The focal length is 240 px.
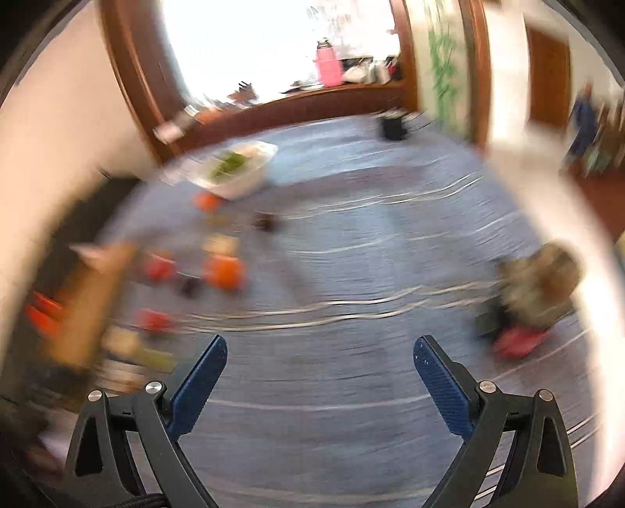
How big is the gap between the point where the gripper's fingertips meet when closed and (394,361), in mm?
73

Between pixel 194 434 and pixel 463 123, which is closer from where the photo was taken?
pixel 194 434

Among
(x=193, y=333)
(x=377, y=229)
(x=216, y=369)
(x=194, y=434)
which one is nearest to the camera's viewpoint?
(x=216, y=369)

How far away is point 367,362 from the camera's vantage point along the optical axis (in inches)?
6.67

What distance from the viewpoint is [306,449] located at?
0.134m

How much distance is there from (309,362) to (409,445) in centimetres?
10.1

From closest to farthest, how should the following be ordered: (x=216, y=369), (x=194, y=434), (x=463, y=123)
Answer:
(x=216, y=369) < (x=194, y=434) < (x=463, y=123)

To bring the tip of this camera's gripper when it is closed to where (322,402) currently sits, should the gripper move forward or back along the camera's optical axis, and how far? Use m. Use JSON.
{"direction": "forward", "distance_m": 0.028}

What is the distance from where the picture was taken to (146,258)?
350 mm

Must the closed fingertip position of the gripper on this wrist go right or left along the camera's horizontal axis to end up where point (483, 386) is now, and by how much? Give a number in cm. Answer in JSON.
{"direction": "right", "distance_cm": 5.7}

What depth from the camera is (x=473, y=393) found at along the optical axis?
61 millimetres

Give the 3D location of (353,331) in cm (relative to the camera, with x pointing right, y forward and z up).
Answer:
(2.8, 19.0, -5.1)

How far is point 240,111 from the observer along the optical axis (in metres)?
0.745

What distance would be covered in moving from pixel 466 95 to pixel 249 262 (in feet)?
3.102

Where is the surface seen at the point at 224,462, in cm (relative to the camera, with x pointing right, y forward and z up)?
(-7.3, 13.1, -15.0)

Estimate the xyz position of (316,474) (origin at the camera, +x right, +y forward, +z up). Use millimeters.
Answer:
(-1, 119, -140)

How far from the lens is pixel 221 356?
4.13 inches

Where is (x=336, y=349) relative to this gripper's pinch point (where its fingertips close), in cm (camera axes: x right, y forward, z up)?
(1.3, 5.3, -2.8)

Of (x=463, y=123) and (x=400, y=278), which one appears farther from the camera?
(x=463, y=123)

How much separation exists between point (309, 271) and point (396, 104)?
0.696 meters

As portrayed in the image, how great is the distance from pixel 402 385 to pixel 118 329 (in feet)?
1.207

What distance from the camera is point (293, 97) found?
0.669 metres

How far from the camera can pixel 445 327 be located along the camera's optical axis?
169 millimetres

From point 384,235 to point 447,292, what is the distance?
0.095m

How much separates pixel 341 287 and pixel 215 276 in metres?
0.132

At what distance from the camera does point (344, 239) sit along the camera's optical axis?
0.263 metres

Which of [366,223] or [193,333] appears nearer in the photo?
[193,333]
